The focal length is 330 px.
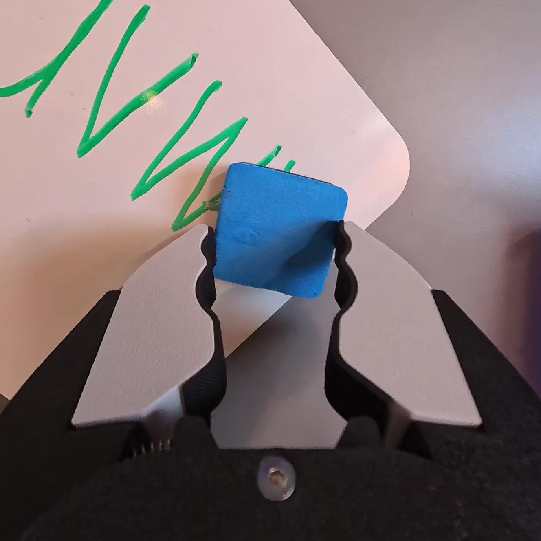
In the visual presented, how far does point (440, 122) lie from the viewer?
14.4cm

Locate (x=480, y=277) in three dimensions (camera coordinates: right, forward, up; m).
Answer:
(0.108, 0.166, -0.002)

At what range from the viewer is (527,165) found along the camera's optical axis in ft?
0.493

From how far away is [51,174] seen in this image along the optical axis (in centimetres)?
14.6

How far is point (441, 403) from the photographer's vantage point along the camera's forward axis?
0.213 feet

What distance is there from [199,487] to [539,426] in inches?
2.38

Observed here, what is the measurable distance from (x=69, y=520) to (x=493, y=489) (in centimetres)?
6.3

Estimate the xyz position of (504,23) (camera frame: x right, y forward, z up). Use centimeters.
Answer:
(10.2, 13.2, 10.8)

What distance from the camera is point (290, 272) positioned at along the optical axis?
13.8 centimetres

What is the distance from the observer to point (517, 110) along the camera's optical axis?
0.468 feet

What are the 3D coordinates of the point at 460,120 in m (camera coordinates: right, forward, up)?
(0.087, 0.144, 0.070)

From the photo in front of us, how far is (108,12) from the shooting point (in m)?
0.127

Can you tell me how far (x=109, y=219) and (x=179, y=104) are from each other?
0.061 metres

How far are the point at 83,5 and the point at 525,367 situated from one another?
275mm

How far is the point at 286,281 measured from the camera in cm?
13.9

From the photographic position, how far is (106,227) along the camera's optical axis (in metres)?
0.153
